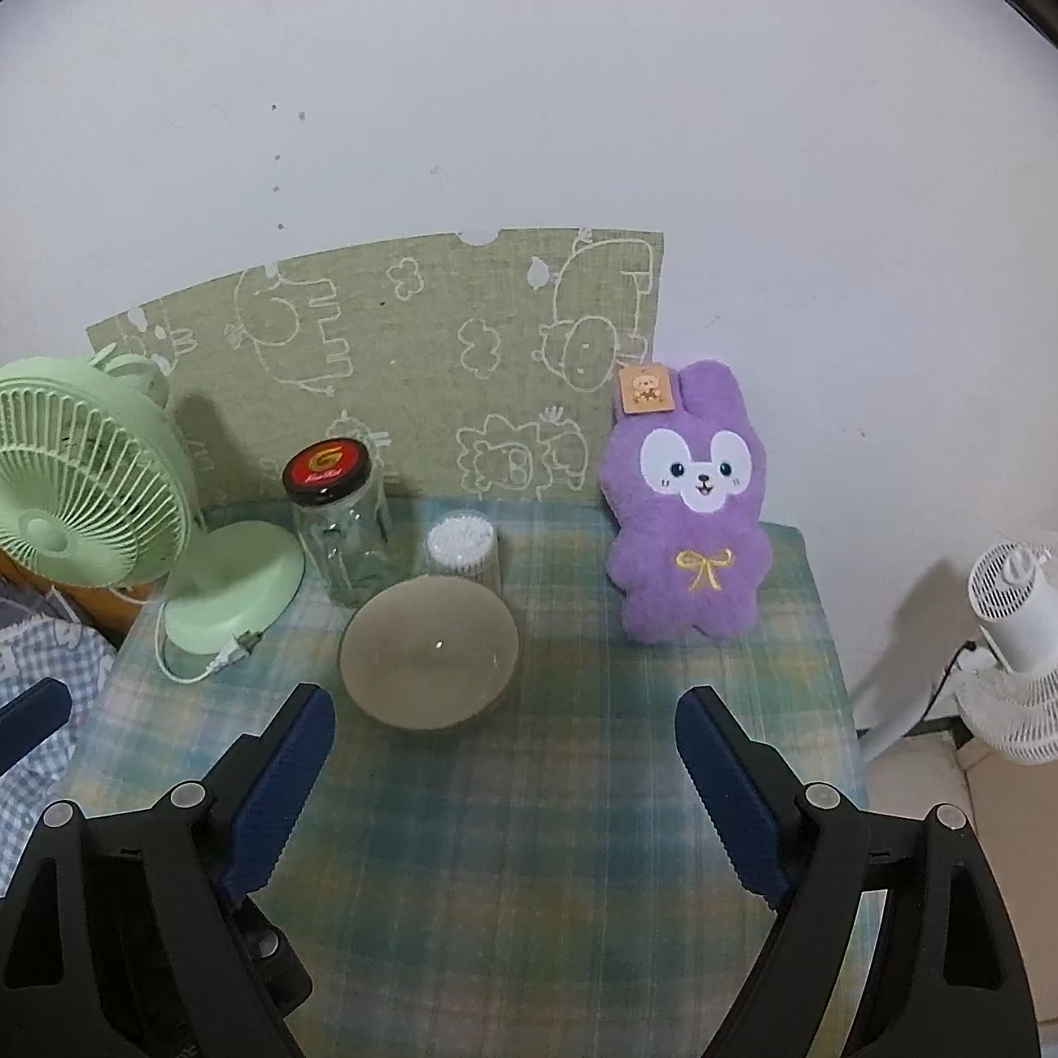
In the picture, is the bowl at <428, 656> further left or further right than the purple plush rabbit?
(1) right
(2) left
2
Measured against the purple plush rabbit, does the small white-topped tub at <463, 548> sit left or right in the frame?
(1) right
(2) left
2
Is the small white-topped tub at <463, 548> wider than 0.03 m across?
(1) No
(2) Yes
2
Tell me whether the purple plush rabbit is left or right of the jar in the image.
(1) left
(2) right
2
